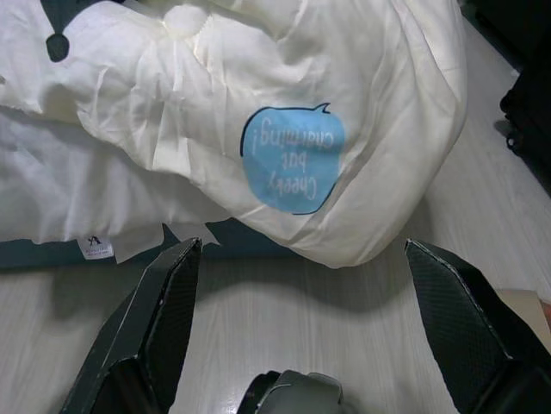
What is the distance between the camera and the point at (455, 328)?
8.3 centimeters.
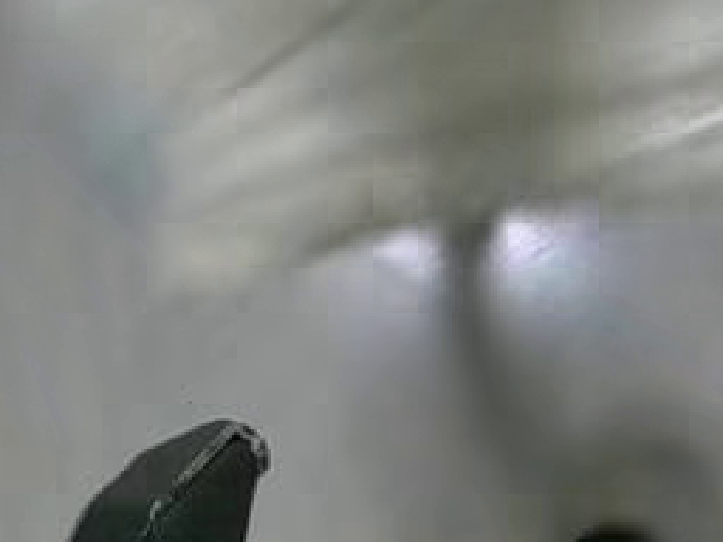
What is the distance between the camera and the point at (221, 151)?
26.1 centimeters.
